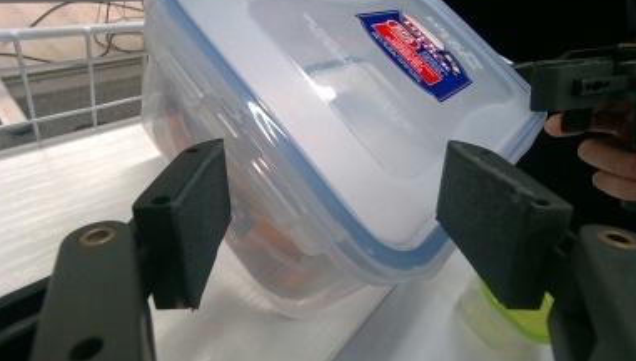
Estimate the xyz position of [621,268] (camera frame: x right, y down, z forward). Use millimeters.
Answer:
(54, 15, 65)

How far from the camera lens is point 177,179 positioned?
0.09 meters

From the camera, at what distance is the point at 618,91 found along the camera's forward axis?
198 mm

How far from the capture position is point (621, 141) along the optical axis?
9.79 inches

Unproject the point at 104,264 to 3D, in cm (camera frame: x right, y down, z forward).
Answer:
(-3.8, 1.5, 6.4)

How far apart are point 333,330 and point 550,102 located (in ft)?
0.85

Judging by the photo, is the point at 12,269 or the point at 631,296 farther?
the point at 12,269

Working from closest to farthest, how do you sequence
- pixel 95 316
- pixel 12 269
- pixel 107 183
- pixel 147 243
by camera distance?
pixel 95 316 → pixel 147 243 → pixel 12 269 → pixel 107 183

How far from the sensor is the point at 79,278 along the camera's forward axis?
0.200ft

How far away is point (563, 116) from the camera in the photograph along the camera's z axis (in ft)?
0.81

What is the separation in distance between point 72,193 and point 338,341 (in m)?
0.30

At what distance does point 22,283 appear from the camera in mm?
292

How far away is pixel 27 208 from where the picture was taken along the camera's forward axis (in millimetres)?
333

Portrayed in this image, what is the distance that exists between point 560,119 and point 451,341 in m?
0.26

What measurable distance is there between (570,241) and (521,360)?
0.42 m

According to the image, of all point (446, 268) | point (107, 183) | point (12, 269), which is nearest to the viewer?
point (12, 269)

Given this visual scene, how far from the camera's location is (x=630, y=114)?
0.24 m

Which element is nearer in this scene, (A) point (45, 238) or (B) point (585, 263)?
(B) point (585, 263)

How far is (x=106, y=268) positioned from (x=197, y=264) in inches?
1.03

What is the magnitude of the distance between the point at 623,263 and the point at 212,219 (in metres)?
0.09

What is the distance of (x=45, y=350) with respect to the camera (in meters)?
0.05

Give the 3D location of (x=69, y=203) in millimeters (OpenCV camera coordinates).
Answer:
(-245, 22, 351)

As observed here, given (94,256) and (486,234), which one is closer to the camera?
(94,256)
